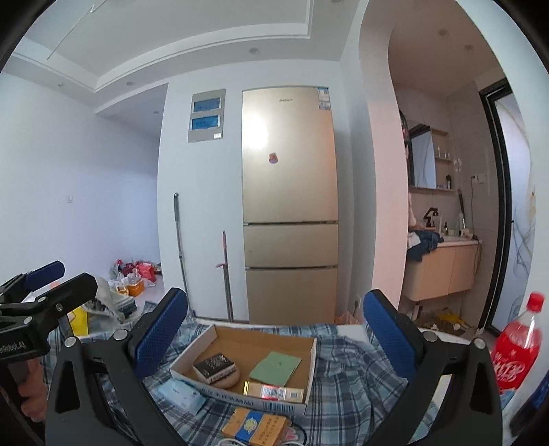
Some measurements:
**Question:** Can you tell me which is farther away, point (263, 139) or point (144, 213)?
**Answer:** point (144, 213)

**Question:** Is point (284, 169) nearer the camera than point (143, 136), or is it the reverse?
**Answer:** point (284, 169)

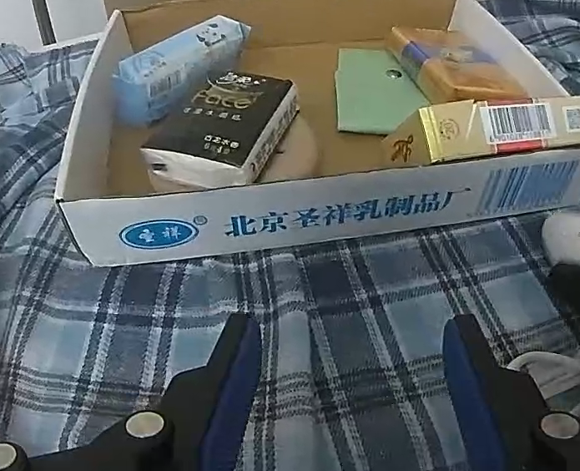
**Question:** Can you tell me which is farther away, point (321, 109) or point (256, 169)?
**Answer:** point (321, 109)

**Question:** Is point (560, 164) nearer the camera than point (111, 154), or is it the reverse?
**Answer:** point (560, 164)

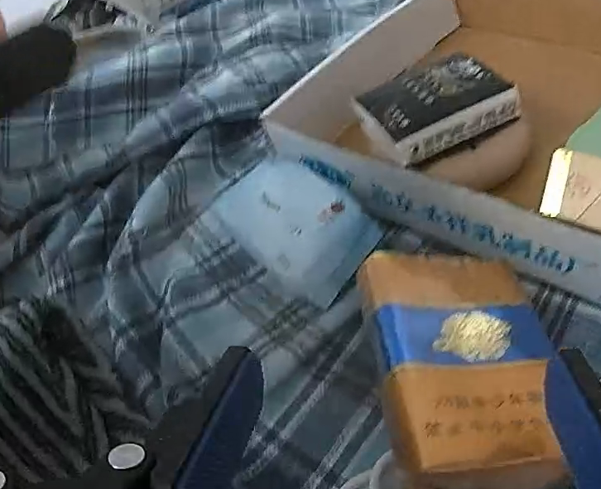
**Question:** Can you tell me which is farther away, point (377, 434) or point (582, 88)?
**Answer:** point (582, 88)

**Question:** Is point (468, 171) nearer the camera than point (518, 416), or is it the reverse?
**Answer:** point (518, 416)

